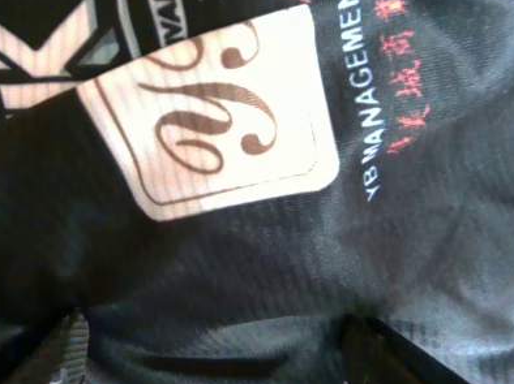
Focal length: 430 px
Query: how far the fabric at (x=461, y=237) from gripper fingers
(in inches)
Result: roughly 2.5 in
